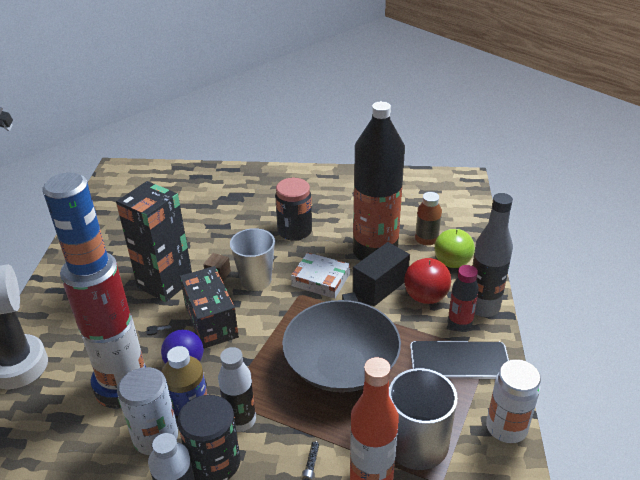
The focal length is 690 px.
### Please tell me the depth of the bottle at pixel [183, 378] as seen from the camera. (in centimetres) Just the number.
97.8

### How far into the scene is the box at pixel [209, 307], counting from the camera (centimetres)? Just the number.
112.0

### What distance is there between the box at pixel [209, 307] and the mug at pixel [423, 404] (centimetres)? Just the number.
37.5

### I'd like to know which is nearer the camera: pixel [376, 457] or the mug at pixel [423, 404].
pixel [376, 457]

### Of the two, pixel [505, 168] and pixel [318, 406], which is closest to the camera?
pixel [318, 406]

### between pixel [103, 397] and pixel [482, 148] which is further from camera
pixel [482, 148]

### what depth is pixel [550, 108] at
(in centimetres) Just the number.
354.7

